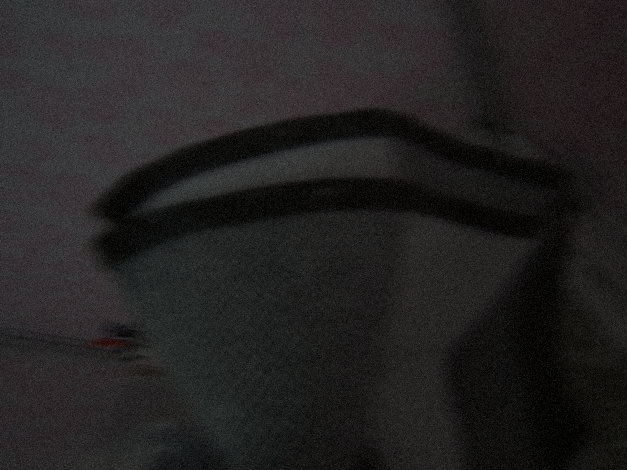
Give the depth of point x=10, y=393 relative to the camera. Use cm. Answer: Around 67.2 cm
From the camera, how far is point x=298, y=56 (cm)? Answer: Around 34.4 cm
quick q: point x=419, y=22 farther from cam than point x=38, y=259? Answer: Nope
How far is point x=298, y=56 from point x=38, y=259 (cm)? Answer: Around 65.5 cm
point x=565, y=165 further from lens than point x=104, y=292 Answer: Nope
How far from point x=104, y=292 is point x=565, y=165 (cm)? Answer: Around 93.7 cm
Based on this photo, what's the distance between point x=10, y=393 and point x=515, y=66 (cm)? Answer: Around 126.1 cm
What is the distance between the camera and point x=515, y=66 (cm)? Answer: Around 33.3 cm
